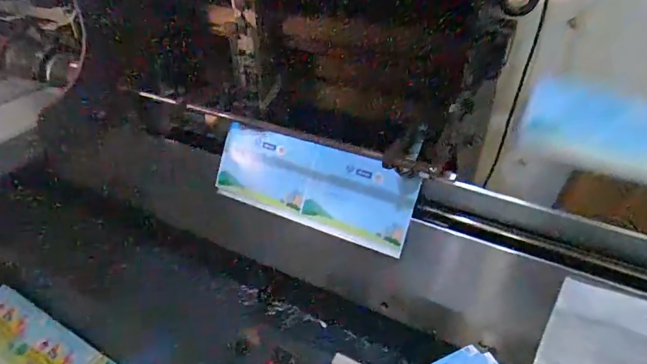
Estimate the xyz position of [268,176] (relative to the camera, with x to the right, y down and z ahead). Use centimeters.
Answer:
(-8.3, -0.9, 64.1)

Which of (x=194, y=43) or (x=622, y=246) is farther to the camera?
(x=194, y=43)

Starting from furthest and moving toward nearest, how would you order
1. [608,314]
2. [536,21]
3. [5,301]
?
[5,301], [536,21], [608,314]

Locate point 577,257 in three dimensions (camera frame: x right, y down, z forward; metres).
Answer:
(0.309, 0.091, 0.515)

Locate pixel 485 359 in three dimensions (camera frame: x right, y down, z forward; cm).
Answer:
(19.9, 21.8, 51.9)

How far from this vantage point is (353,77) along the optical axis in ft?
1.946

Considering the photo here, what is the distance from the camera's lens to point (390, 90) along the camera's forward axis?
57.6 cm

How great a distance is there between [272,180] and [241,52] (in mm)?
187

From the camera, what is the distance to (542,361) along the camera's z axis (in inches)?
20.34

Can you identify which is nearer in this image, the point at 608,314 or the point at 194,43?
the point at 608,314

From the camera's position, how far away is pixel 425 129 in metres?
0.563

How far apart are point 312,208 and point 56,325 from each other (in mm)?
804

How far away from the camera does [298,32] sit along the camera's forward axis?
58.6 centimetres

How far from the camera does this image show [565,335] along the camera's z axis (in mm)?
499

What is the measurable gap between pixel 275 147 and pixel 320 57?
0.483 feet

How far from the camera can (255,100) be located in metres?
0.616

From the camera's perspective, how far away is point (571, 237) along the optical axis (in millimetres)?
522

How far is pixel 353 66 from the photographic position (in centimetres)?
58.8

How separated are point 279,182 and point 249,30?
217 mm

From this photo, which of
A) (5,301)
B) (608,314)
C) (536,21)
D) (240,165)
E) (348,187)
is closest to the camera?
(608,314)

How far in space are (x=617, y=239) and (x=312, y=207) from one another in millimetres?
374

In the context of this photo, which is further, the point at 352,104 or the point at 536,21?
the point at 536,21

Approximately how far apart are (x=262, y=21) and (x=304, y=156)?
0.635ft
